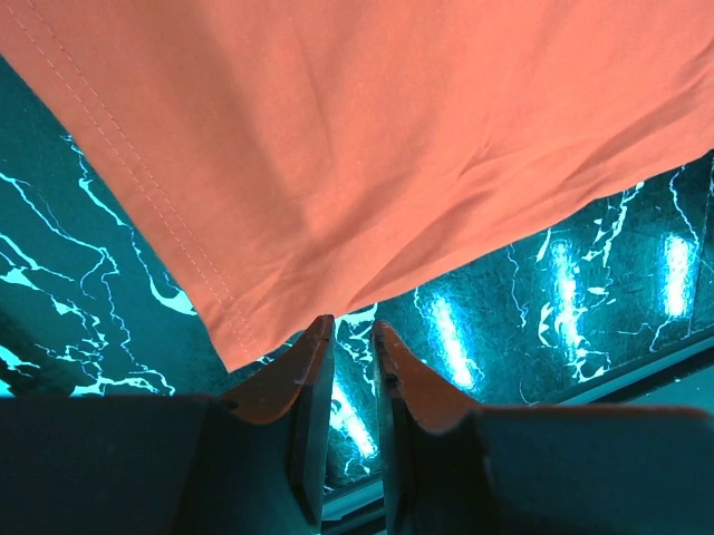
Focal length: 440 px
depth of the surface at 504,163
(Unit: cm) 19.5 cm
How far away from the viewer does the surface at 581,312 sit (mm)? 261 mm
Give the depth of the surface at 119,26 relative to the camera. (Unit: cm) 14.1 cm
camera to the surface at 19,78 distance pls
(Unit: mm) 143 mm
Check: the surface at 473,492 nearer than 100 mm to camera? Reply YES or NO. YES
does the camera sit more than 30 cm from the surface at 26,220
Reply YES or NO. NO
